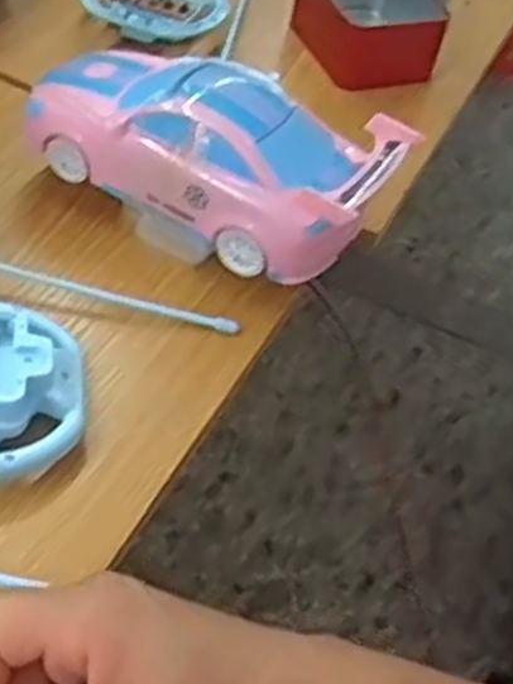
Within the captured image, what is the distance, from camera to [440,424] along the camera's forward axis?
1.431 meters

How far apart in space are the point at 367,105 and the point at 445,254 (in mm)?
933

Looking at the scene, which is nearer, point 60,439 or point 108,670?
point 108,670

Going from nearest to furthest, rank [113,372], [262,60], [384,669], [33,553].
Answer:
[384,669] → [33,553] → [113,372] → [262,60]

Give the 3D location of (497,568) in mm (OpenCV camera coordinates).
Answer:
(293, 275, 1324)

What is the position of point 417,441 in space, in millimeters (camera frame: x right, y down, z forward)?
(213, 130, 1408)

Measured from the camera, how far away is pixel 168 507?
1.294 m

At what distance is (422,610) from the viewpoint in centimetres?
129.0

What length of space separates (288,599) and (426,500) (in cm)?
23.2

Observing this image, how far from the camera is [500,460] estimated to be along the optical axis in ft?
4.606

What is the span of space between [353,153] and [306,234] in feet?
0.208

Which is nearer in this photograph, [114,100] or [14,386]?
[14,386]

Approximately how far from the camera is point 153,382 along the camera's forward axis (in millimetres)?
498

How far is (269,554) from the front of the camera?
4.234 ft

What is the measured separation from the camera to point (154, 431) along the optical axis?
0.483 metres

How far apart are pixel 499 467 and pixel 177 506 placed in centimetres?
43.1

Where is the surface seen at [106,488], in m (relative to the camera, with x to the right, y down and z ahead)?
(-0.068, 0.066, 0.459)

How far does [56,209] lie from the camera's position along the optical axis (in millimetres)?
567

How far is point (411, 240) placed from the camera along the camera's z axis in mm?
1596

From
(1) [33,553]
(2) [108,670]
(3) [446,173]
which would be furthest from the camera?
(3) [446,173]

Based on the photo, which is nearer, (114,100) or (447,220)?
(114,100)

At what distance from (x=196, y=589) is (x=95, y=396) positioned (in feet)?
2.572

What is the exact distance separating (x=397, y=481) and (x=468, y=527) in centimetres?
10.2
